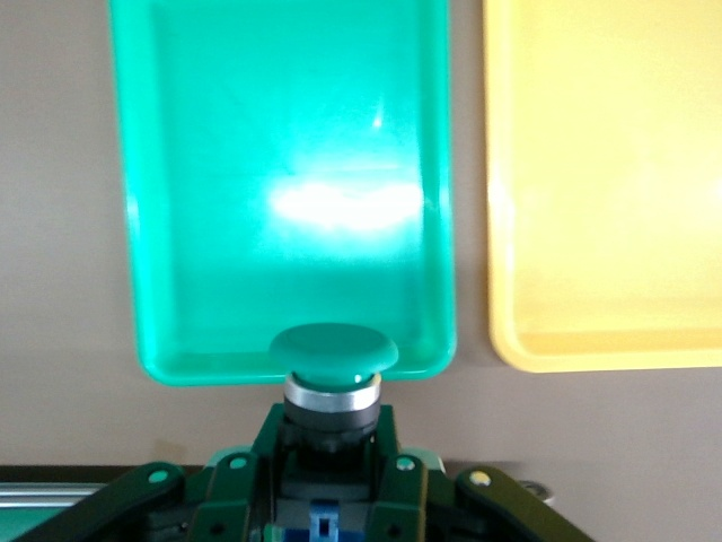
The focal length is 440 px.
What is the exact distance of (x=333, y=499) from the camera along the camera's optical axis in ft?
0.39

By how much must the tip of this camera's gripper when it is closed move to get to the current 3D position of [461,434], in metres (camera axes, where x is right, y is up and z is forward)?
(0.095, -0.079, 0.211)

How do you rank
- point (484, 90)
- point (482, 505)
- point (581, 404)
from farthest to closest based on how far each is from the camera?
point (581, 404)
point (484, 90)
point (482, 505)

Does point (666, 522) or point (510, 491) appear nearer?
point (510, 491)

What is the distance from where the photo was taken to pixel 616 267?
1.180ft

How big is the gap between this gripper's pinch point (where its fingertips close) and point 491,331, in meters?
0.22

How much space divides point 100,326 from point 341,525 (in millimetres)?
335

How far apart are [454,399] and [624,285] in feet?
0.56

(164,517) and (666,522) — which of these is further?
(666,522)

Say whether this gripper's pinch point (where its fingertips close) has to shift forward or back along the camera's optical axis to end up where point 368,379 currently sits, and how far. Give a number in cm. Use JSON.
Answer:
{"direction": "back", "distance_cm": 3.6}

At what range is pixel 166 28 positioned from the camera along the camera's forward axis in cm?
34.7

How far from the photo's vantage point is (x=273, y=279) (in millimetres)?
363

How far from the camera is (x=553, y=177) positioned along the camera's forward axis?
353 mm

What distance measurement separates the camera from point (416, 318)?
36.5 centimetres

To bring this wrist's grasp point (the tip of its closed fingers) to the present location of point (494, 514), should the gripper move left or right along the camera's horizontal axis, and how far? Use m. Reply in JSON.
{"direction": "right", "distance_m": 0.040}

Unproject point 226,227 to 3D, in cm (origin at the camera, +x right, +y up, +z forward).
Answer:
(-11.4, 3.7, 36.0)

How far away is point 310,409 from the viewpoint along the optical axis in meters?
0.12

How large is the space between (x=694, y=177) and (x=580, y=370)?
18.2 centimetres

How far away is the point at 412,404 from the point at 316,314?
113 mm

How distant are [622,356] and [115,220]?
42.6 centimetres

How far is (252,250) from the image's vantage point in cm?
36.2

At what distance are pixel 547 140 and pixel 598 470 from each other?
0.28 meters

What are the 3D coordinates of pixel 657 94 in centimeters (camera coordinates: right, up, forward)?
(23.5, 14.3, 34.6)

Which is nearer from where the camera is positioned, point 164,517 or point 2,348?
point 164,517

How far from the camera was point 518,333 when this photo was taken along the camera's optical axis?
361 millimetres

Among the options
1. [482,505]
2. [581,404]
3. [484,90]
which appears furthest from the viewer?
[581,404]

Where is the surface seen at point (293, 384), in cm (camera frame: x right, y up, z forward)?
(-2.0, -3.1, 12.3)
